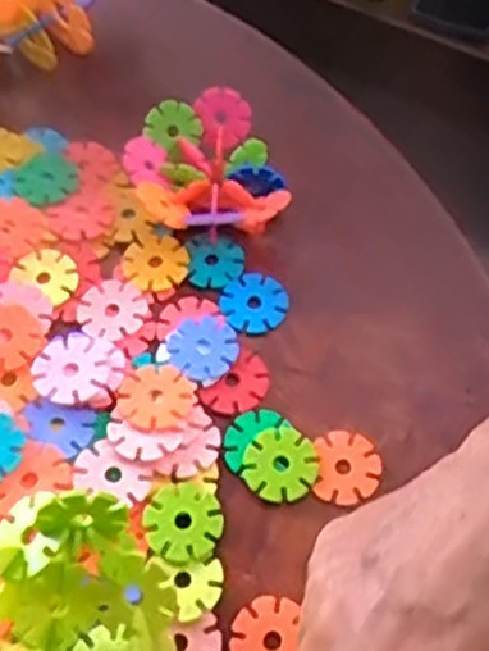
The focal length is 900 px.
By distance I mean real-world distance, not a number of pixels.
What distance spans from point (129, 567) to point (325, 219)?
20.0 centimetres

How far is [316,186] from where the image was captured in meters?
0.467

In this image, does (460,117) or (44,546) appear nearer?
(44,546)

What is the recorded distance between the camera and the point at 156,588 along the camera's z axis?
13.42 inches

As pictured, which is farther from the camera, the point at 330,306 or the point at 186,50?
the point at 186,50

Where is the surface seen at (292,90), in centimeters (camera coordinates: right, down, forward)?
(2.7, -13.3, 49.9)

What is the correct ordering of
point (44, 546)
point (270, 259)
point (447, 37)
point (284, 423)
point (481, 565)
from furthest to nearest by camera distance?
point (447, 37) > point (270, 259) > point (284, 423) > point (44, 546) > point (481, 565)

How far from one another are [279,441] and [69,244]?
0.466ft

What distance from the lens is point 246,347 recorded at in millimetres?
417

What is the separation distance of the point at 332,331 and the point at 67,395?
0.124m

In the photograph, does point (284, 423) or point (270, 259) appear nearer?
point (284, 423)

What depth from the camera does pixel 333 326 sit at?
1.405ft

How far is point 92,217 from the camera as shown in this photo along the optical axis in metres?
0.446

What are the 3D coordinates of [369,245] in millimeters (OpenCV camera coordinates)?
(63, -40, 449)

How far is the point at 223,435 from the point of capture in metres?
0.399

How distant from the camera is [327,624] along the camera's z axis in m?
0.283

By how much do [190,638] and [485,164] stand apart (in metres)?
0.634

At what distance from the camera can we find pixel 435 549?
0.282 meters

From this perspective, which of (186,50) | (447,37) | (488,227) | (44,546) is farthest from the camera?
(488,227)

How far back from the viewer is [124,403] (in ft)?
1.298

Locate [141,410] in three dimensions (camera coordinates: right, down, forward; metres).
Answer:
(-0.044, 0.036, 0.393)

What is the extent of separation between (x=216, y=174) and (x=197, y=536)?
0.173 meters

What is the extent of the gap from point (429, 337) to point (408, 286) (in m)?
0.030
